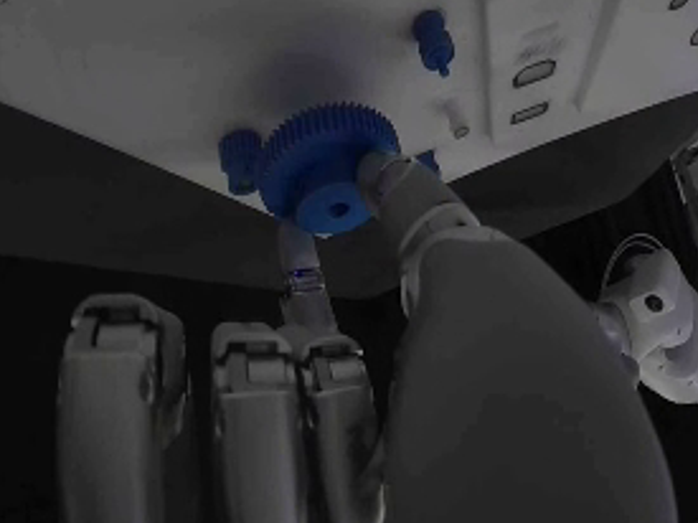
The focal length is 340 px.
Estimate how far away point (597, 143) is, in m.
0.283
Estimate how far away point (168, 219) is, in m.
0.197
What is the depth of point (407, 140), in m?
0.202
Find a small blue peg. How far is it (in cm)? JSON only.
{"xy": [435, 46], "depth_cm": 11.7}
